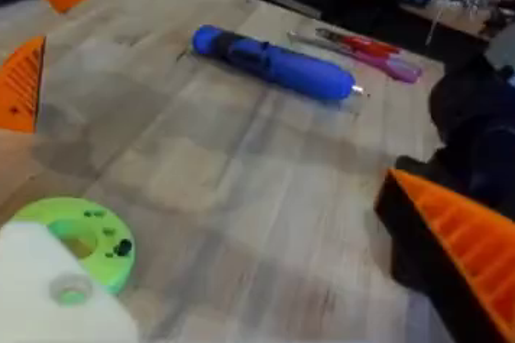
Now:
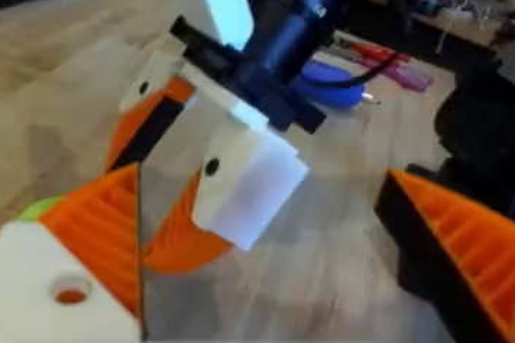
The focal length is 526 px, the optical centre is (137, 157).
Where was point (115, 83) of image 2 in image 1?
[105, 81]
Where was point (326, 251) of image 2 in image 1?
[319, 245]
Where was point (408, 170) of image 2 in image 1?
[403, 165]
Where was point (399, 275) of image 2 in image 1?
[393, 269]
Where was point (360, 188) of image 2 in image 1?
[352, 181]
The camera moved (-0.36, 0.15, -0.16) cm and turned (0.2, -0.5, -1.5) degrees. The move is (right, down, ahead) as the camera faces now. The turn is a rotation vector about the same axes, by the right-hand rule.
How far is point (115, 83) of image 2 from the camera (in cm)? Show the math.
In image 1: (105, 81)
Lens distortion: small
Corrected for the turn = (105, 81) rotated by (-0.2, 0.5, 1.5) degrees = (112, 82)
Disparity in x = 112 - 115 = -3 px, too small to triangulate
Depth ≈ 58.2 cm
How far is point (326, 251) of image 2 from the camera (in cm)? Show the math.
In image 1: (319, 245)
Lens distortion: small
Corrected for the turn = (319, 245) rotated by (-0.2, 0.5, 1.5) degrees = (322, 252)
Disparity in x = 322 - 326 = -4 px, too small to triangulate
Depth ≈ 43.3 cm
